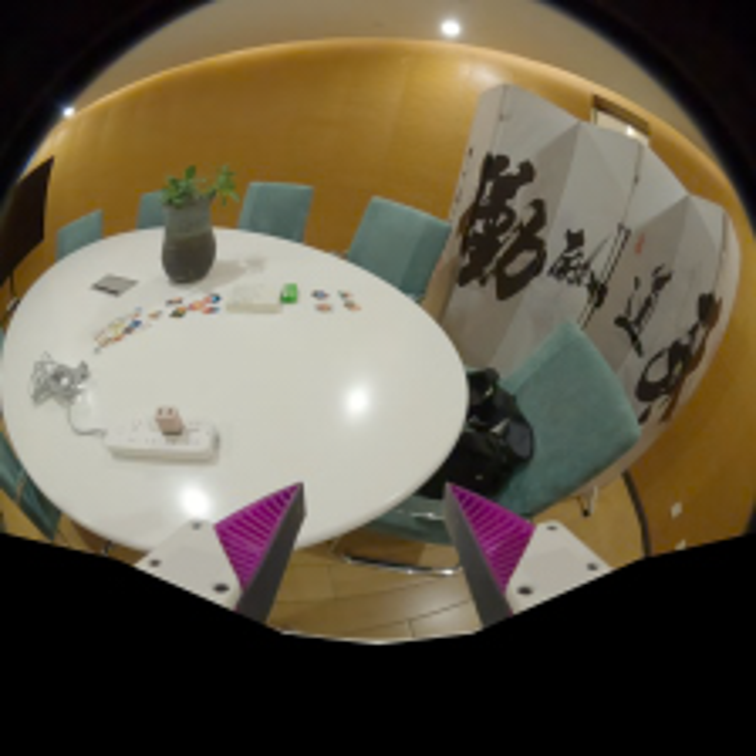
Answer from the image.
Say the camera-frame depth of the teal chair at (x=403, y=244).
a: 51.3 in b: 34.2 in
a
